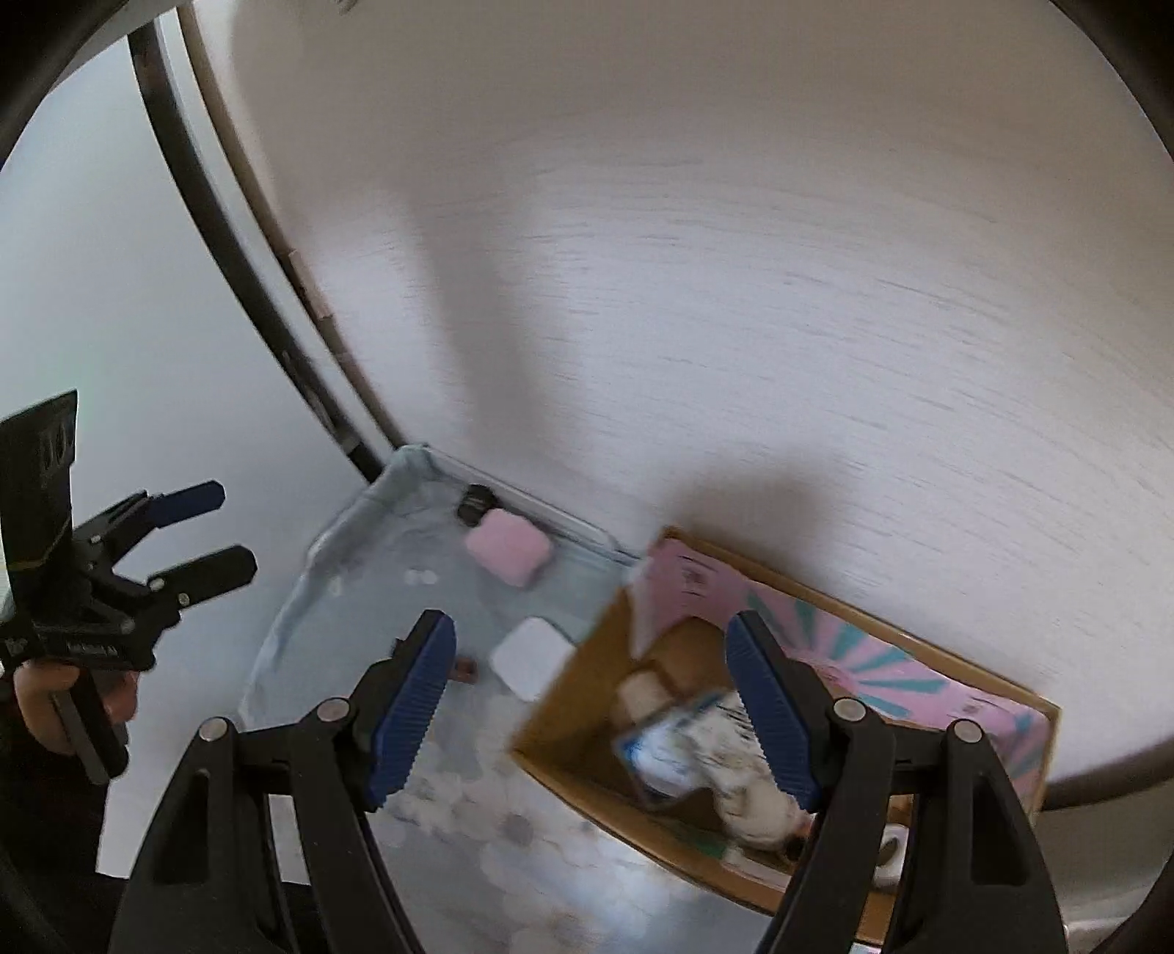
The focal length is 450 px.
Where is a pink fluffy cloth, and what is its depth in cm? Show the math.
Location: (507, 544)
Edges: (480, 522), (537, 570)
Apparent size = √((537 - 480)² + (570 - 522)²) = 75 px
Physical size ≈ 7.1 cm
Distance = focal length × physical size / apparent size = 450 × 7.1 / 75 = 42.6 cm
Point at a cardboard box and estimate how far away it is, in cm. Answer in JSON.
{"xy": [564, 743], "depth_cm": 26.5}
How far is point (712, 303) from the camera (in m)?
0.15
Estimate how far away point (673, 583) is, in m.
0.29
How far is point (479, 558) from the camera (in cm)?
41.0
